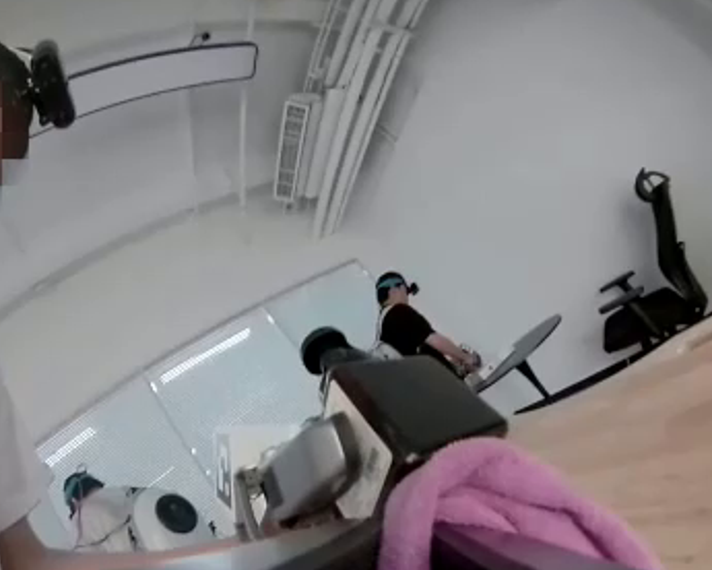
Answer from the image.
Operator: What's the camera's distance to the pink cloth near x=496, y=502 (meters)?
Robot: Maybe 0.084 m.
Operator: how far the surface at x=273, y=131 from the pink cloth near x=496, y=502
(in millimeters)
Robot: Around 3213 mm.
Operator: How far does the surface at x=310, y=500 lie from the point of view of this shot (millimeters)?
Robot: Estimated at 116 mm.
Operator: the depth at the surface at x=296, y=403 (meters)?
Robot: Roughly 2.289 m from the viewpoint.
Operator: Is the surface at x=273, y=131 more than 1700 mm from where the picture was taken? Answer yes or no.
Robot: yes
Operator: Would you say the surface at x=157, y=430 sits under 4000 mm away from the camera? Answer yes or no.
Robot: yes
